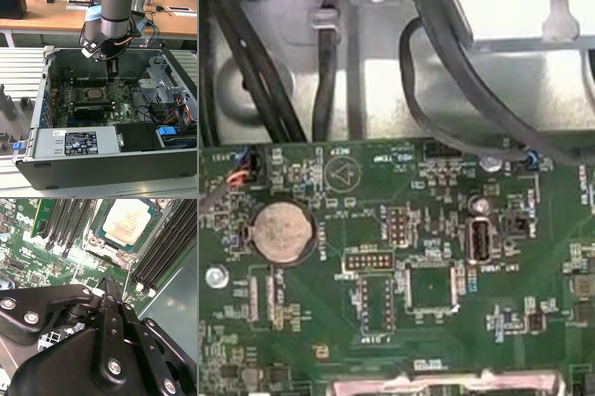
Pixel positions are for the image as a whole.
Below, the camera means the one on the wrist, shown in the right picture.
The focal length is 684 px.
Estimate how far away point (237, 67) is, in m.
0.25
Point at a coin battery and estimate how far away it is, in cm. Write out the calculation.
Location: (282, 233)
Edge pixels: (260, 255), (306, 208)
Apparent span = √((306 - 260)² + (255 - 208)²) = 66 px
Real span ≈ 2.1 cm
Depth = focal length · real span / apparent span = 684 · 2.1 / 66 = 21.8 cm
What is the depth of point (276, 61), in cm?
25.1
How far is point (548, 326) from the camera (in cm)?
22.7
